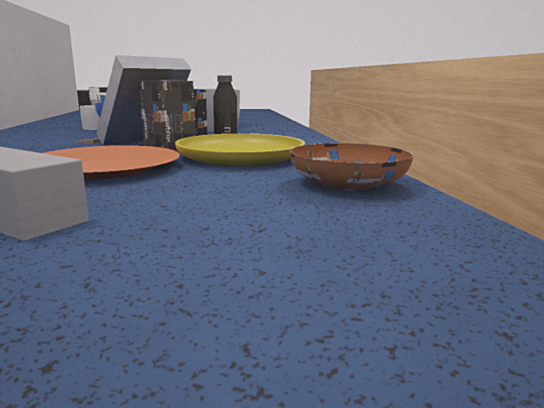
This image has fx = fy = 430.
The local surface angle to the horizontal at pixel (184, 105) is 90 degrees.
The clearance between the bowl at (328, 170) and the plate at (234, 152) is 5.7 cm.
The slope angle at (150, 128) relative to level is 90 degrees.
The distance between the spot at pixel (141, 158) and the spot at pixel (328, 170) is 34.5 cm.
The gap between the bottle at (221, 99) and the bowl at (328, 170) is 29.5 cm.
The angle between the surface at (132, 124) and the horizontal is 51 degrees.
